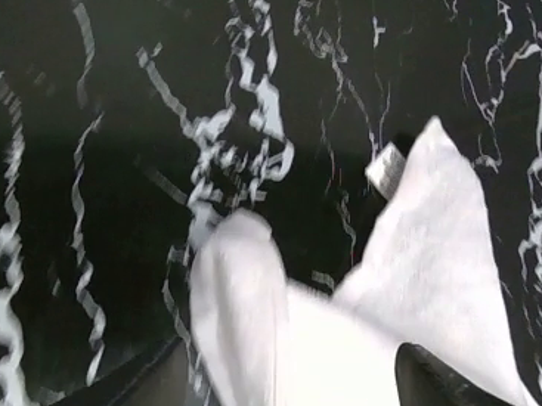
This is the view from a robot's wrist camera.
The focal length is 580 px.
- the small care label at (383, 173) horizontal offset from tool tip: 48 mm right
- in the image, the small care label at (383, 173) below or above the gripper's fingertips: above
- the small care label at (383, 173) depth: 325 mm
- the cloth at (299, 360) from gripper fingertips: 155 mm
